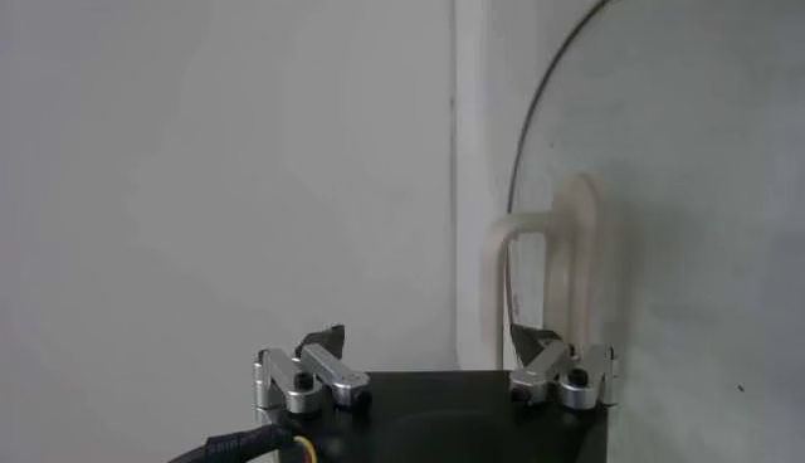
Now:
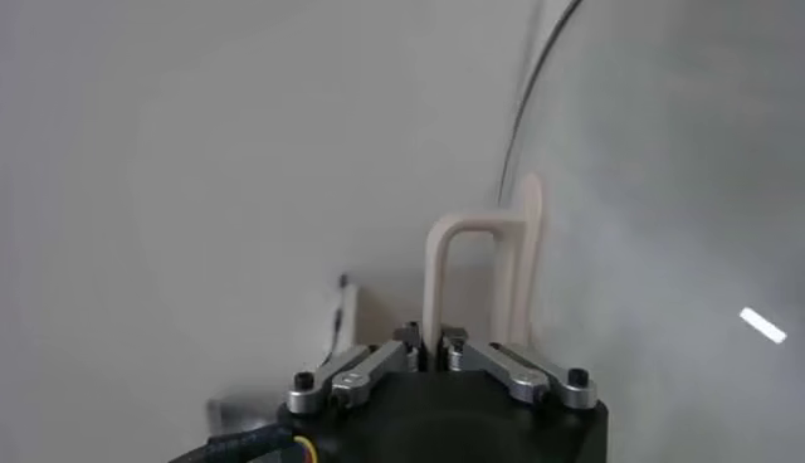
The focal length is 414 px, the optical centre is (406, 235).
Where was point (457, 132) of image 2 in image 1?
[397, 248]
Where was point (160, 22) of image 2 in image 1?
[93, 183]
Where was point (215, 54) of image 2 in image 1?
[148, 206]
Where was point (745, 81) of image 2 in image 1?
[601, 142]
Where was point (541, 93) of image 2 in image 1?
[466, 198]
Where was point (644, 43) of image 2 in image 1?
[524, 131]
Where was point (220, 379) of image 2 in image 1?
out of view
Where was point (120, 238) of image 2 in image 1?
[44, 412]
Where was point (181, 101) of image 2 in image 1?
[115, 254]
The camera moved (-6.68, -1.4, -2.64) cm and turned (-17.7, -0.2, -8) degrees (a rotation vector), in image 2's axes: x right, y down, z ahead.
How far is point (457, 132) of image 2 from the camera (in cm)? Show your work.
Same point in image 1: (397, 248)
Lens distortion: small
With the camera's turn undone = (397, 248) rotated by (17.7, 0.2, 8) degrees = (406, 116)
Parallax in x = 406 - 457 = -51 px
Pixels from centre = 406 - 406 = 0 px
Depth = (focal length × move right - pixels from centre × move ahead) / parallax = (414 × (-6.68) - 0 × (-2.64)) / (-51) = (-2765.52 - 0) / (-51) = -2765.52 / (-51) = 54.2 cm
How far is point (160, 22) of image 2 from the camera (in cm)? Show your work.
Same point in image 1: (93, 183)
Lens distortion: small
With the camera's turn undone = (93, 183) rotated by (17.7, 0.2, 8) degrees = (81, -6)
Parallax in x = 81 - 160 = -79 px
Pixels from centre = 81 - 406 = -325 px
Depth = (focal length × move right - pixels from centre × move ahead) / parallax = (414 × (-6.68) - (-325) × (-2.64)) / (-79) = (-2765.52 - 858) / (-79) = -3623.52 / (-79) = 45.9 cm
